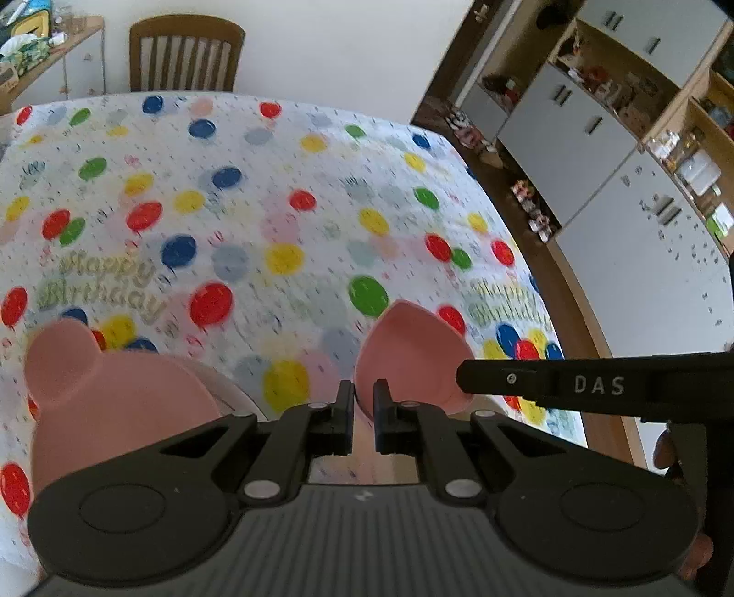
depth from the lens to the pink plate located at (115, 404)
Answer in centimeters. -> Looks like 20.2 centimeters.
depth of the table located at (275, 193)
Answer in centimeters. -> Looks like 41.6 centimeters.
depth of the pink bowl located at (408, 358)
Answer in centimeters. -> Looks like 19.0 centimeters.
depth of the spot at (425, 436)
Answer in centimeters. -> Looks like 8.3 centimeters.
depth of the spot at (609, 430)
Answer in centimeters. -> Looks like 140.3 centimeters.
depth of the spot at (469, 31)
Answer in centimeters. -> Looks like 218.4 centimeters.
